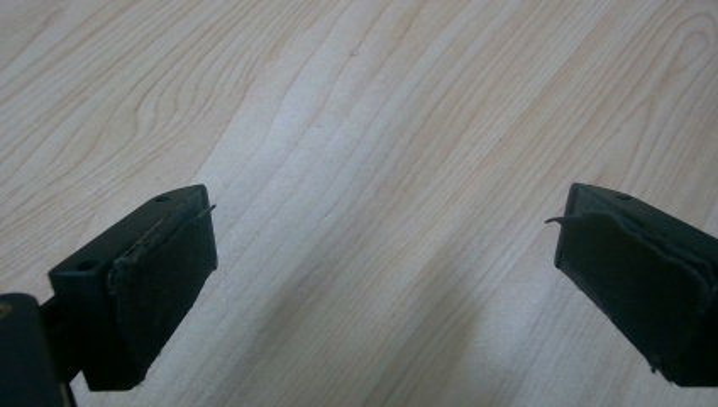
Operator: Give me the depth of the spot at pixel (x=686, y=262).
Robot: I'd say 0.059m.
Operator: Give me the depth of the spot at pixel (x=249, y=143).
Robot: I'd say 0.145m.
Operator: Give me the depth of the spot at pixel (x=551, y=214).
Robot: I'd say 0.136m.
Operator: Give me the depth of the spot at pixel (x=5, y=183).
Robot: I'd say 0.136m.
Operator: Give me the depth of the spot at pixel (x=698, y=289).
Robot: I'd say 0.057m.
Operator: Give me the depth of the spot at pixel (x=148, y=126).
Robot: I'd say 0.147m.
